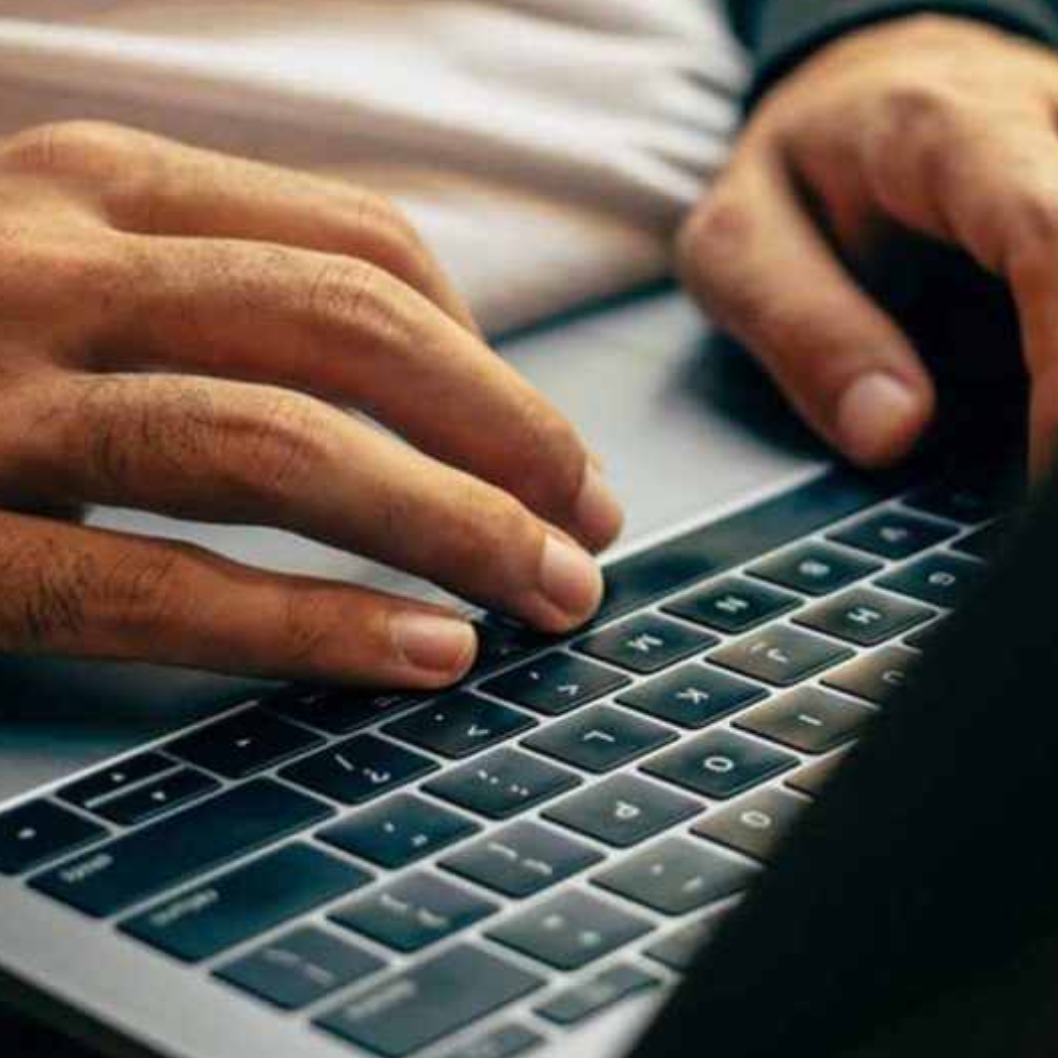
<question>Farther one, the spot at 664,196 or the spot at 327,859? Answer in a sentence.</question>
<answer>It would be the spot at 664,196.</answer>
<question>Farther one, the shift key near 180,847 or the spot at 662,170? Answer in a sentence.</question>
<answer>It would be the spot at 662,170.</answer>
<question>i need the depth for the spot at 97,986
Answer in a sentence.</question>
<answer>That's 40.2 centimetres.</answer>
